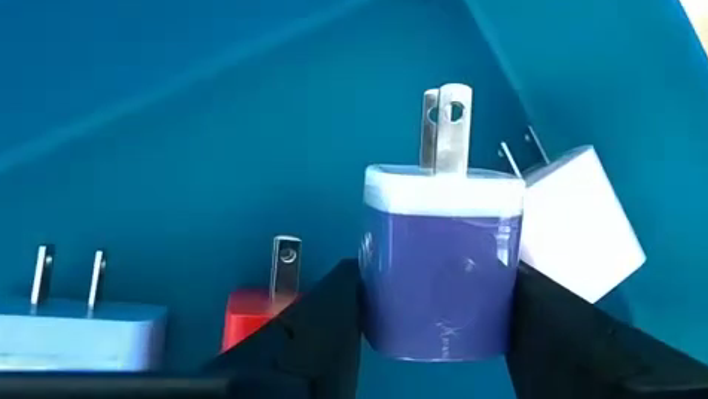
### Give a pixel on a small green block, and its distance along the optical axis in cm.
I can't tell, because I don't see any small green block.

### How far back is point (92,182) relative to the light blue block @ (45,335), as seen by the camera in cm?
2.5 cm

